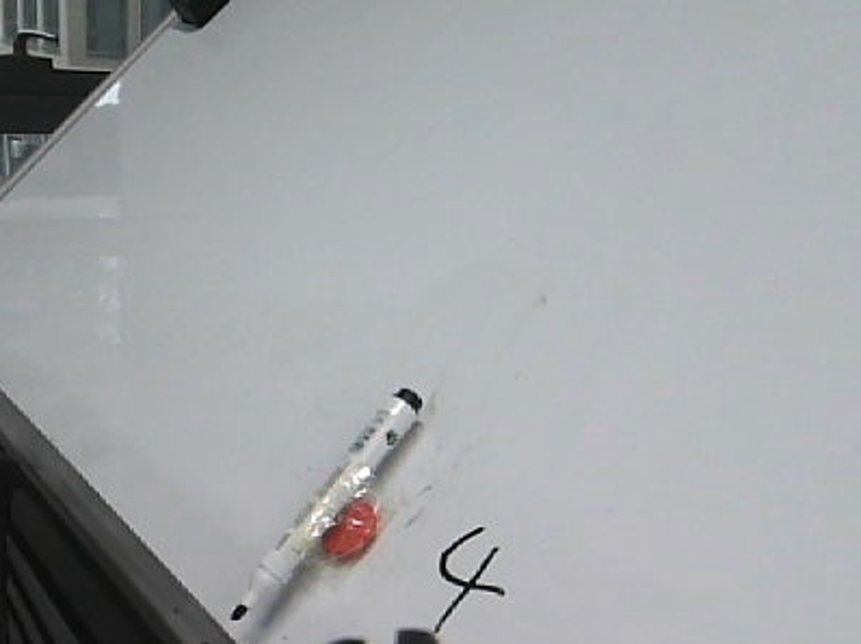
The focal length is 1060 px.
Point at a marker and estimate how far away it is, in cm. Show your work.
Position in the image: (388, 428)
Edges: (240, 619), (415, 394)
Apparent size = √((415 − 240)² + (619 − 394)²) = 285 px
Real size ≈ 13.1 cm
Distance from the camera = focal length × real size / apparent size = 1060 × 13.1 / 285 = 48.7 cm
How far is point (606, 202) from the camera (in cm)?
51.2
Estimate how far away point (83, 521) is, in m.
0.59
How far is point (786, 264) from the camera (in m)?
0.43
